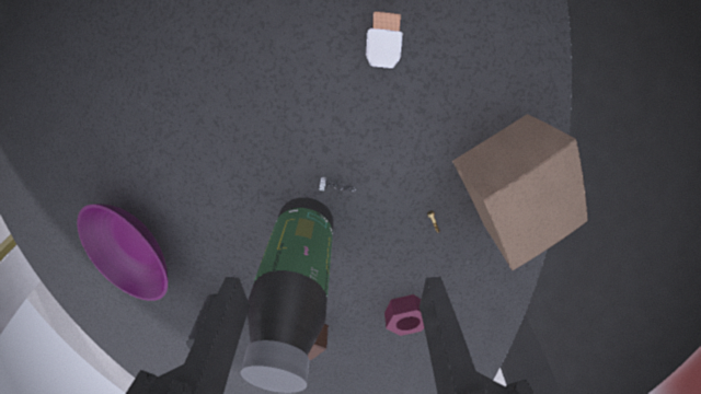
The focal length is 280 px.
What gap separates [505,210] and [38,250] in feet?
2.043

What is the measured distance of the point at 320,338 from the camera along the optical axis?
0.258 meters

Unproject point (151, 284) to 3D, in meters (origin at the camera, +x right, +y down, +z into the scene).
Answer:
(-0.209, 0.091, 0.234)

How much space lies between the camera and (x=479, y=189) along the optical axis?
148mm

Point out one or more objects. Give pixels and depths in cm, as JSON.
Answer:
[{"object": "bowl", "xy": [123, 251], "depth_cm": 23.1}, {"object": "plug", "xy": [385, 41], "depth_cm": 13.6}, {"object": "bottle", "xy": [289, 297], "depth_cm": 12.4}, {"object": "box", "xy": [526, 187], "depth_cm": 13.5}, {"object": "bolt", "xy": [335, 185], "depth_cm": 19.1}, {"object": "nut", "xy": [404, 310], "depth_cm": 24.2}]

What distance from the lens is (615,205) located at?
388mm

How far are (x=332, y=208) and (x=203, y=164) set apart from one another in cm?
10.3

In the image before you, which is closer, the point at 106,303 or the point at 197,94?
the point at 197,94

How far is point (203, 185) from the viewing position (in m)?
0.197

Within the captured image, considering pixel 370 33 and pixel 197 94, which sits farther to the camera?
pixel 197 94

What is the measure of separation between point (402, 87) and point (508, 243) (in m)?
0.118

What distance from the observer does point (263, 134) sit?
179mm

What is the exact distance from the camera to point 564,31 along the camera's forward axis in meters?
0.135

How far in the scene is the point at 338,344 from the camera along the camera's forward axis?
30.0cm

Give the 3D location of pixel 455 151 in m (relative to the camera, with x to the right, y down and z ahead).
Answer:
(0.073, -0.032, 0.185)

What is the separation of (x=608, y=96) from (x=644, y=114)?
97 millimetres

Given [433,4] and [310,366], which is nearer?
[433,4]

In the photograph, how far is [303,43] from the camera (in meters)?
0.150
